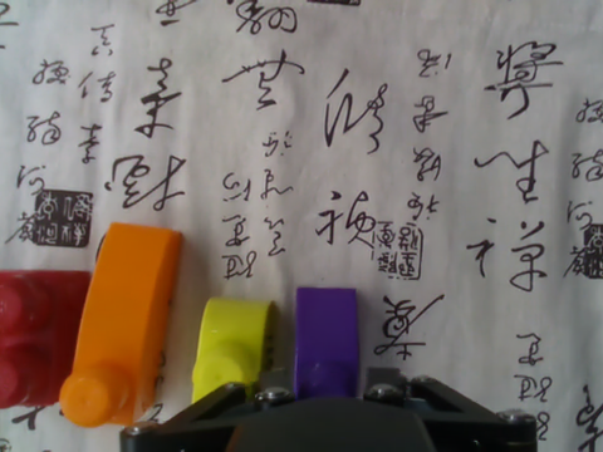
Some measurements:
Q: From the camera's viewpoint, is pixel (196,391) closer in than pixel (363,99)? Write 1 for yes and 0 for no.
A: 1
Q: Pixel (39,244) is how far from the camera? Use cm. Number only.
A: 31.7
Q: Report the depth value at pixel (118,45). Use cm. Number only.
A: 32.1
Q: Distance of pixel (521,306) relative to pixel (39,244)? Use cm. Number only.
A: 26.5
